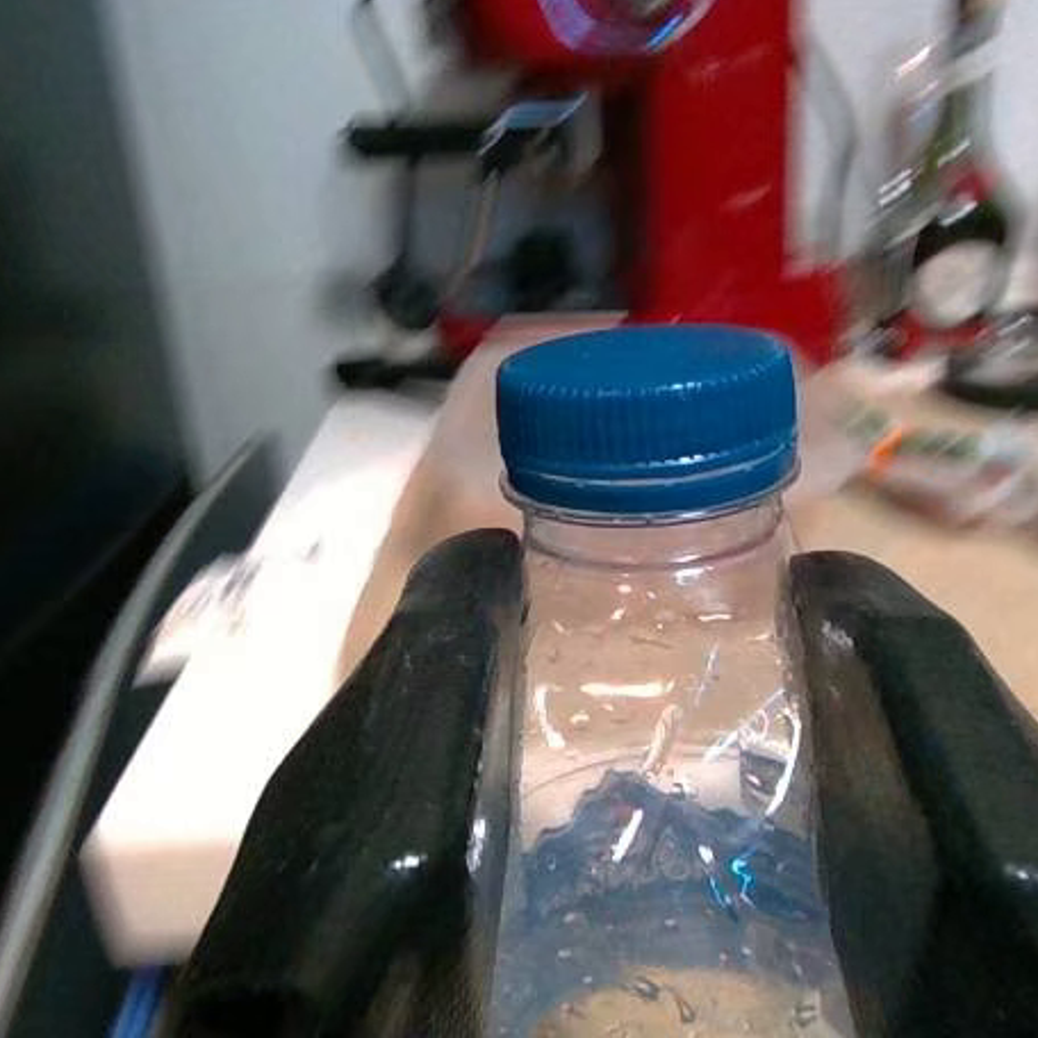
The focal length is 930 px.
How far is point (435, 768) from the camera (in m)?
0.061
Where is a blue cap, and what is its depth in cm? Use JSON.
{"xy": [647, 417], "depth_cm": 8.3}
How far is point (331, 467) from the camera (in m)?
0.478
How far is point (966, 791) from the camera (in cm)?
6.0
